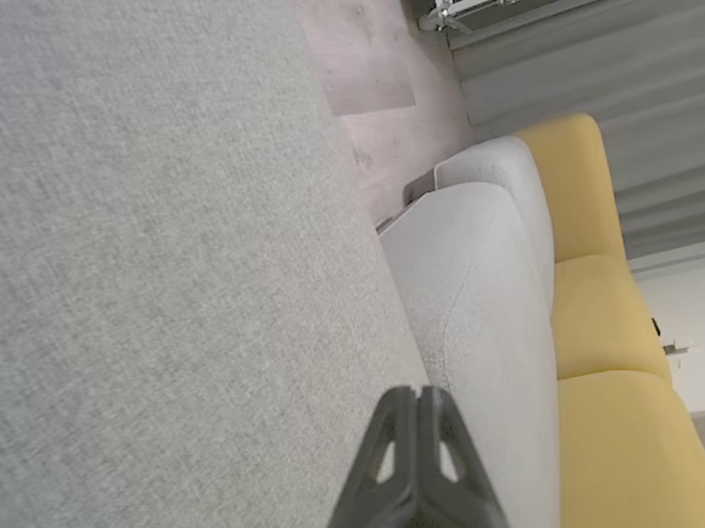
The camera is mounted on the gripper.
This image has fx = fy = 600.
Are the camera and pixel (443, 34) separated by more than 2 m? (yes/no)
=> yes
